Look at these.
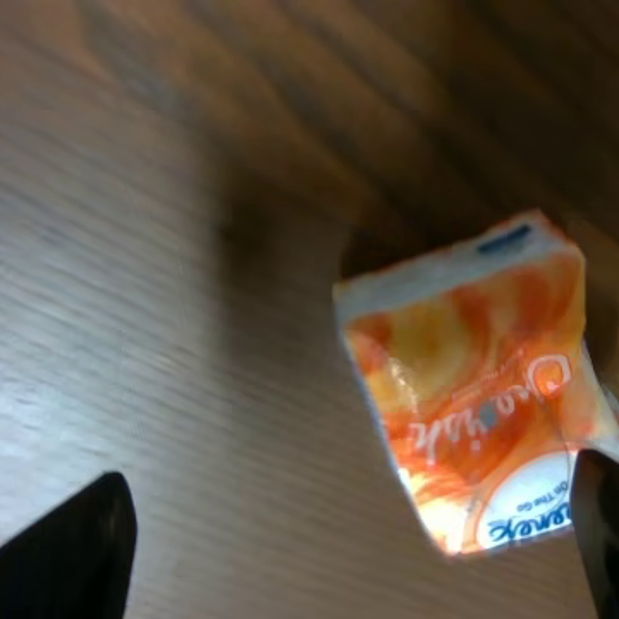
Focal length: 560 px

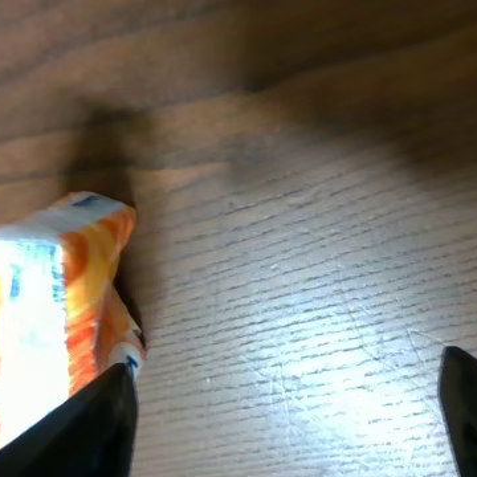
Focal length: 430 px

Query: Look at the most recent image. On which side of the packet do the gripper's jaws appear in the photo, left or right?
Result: Right.
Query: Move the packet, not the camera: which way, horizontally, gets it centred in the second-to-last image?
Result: Left.
